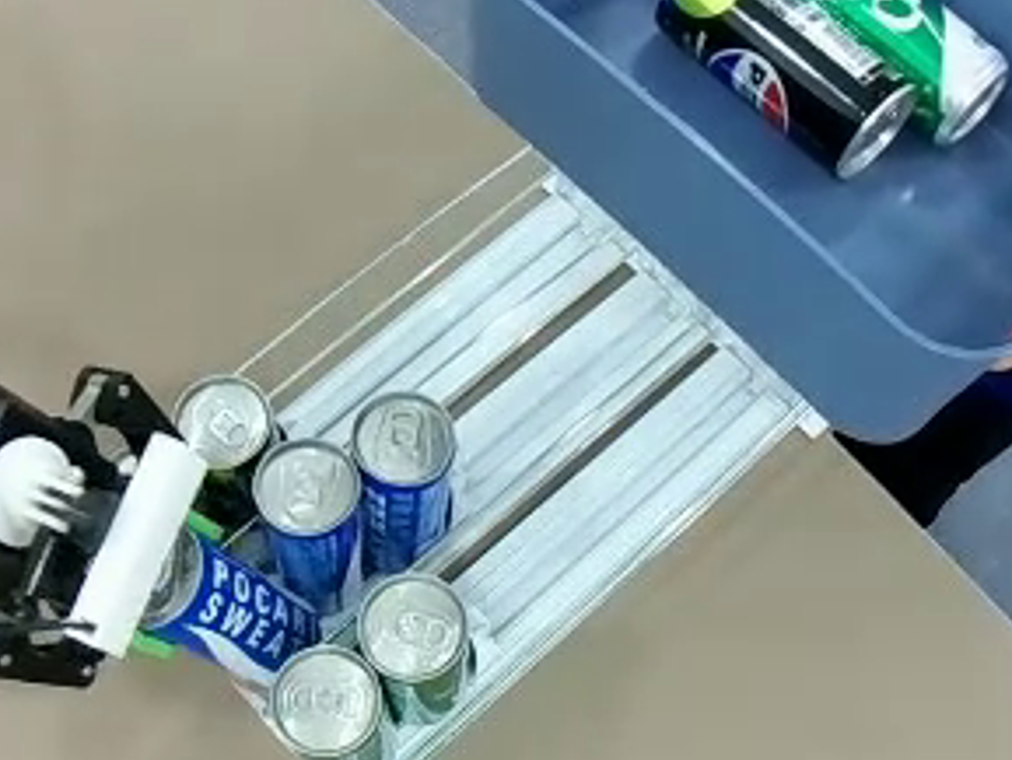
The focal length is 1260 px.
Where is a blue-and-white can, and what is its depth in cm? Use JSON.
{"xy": [404, 432], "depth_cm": 61.5}
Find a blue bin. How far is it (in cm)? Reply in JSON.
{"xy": [670, 152], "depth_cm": 47.4}
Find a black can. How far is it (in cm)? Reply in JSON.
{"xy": [730, 12], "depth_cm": 51.5}
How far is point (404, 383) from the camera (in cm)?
77.1
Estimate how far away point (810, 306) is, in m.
0.477
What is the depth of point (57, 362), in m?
0.775
